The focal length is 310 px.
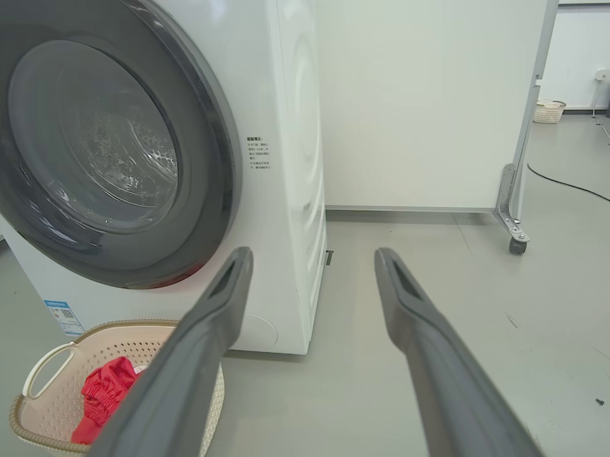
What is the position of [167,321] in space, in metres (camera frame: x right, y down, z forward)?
(-0.283, 0.189, 0.615)

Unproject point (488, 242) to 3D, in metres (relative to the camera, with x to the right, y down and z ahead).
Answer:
(0.628, 0.049, 1.074)

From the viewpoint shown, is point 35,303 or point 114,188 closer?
point 114,188

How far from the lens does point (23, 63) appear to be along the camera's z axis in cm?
42.9

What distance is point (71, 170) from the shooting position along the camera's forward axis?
0.556 m

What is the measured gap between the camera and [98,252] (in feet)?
1.769

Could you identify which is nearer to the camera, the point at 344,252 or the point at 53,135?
the point at 53,135

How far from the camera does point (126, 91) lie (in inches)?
17.90

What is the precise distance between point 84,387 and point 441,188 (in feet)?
3.794

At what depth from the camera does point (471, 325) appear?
0.744 m

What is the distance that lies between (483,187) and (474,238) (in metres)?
0.181

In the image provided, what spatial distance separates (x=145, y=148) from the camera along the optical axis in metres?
0.510

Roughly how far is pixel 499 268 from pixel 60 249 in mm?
1101

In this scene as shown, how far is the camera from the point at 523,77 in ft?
3.019

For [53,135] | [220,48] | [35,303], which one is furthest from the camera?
[35,303]

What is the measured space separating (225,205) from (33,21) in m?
0.328

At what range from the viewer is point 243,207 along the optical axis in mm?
518

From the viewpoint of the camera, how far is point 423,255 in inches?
41.14

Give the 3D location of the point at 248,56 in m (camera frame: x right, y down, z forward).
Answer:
(-0.075, -0.224, 0.418)

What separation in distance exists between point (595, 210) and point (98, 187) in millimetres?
1636

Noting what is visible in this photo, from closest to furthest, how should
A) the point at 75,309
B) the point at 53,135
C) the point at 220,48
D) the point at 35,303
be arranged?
the point at 220,48
the point at 53,135
the point at 75,309
the point at 35,303

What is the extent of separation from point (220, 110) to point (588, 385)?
82.4 centimetres

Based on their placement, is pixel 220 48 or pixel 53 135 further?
pixel 53 135
